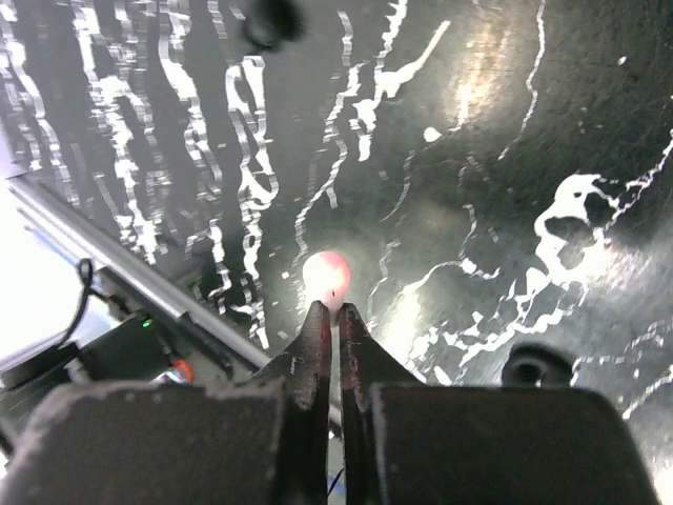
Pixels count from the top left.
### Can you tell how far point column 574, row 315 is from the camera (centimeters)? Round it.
~16 centimeters

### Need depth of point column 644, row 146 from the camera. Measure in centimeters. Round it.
~12 centimeters

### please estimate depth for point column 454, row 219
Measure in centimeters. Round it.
~17 centimeters

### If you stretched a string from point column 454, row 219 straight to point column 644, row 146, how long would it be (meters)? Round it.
~0.07 meters

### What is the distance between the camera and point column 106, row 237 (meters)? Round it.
~0.41 meters

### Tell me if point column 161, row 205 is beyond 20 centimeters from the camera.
yes

